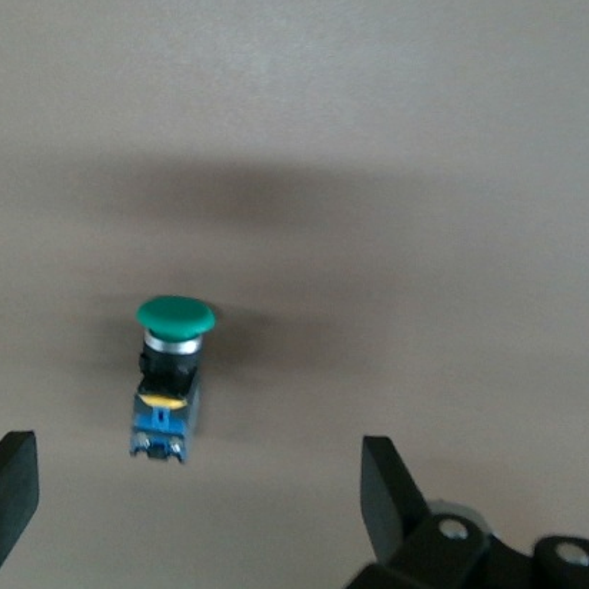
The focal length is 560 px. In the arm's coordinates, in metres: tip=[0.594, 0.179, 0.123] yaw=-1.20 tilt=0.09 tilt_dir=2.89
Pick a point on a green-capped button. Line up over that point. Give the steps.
Green-capped button: pixel (175, 318)
Going straight down, the gripper lands at: (231, 314)
Offset right in the image: about -0.025 m
Offset up in the image: about 0.007 m
Image right, in the arm's axes = (cos(yaw), sin(yaw)) = (cos(-1.20), sin(-1.20)) = (0.362, -0.932)
Image up, in the arm's axes = (-sin(yaw), cos(yaw)) = (0.932, 0.362)
Move = offset right * image right + offset up * image up = -0.025 * (0.362, -0.932) + 0.007 * (0.932, 0.362) = (-0.003, 0.026) m
Target = tip + move = (0.594, 0.179) + (-0.003, 0.026) = (0.591, 0.205) m
Length of the move = sqrt((-0.003)^2 + 0.026^2) = 0.026 m
Lined up before the move (within 0.02 m)? 0.026 >= 0.02, so no
